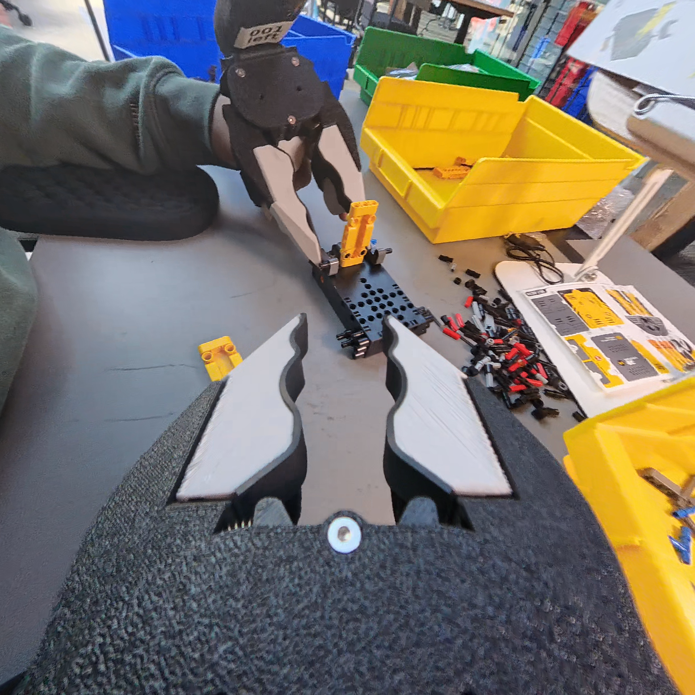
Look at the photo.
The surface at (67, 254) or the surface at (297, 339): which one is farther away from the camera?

surface at (67, 254)

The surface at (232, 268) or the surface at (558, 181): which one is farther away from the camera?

surface at (558, 181)

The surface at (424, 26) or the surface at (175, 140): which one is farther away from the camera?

surface at (424, 26)

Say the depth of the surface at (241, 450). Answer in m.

0.071

